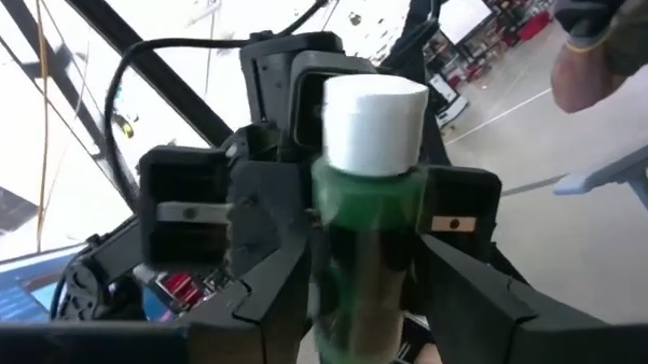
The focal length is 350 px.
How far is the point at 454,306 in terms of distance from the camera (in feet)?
0.257

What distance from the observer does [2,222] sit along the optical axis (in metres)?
2.957

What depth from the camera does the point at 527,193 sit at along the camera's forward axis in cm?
226.8

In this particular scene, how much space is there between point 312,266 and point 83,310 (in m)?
0.359

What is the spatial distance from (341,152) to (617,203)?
6.712 ft

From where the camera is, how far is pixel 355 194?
0.287ft

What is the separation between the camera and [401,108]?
0.270 ft

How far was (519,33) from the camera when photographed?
165.96 inches

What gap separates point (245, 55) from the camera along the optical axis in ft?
0.801

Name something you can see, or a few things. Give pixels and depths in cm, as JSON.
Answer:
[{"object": "white cap", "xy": [374, 122], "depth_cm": 8.4}]

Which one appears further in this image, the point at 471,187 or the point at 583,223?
the point at 583,223

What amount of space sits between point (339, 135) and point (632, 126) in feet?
8.772

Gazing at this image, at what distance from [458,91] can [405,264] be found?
4811 mm

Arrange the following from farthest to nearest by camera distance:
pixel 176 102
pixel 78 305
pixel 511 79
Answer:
1. pixel 511 79
2. pixel 176 102
3. pixel 78 305

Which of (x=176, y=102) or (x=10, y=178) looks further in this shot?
(x=10, y=178)

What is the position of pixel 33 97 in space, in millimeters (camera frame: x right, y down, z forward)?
(-2224, -649, 2711)

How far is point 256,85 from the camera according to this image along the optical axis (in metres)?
0.245

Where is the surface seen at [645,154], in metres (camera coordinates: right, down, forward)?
(0.626, -0.054, 0.660)
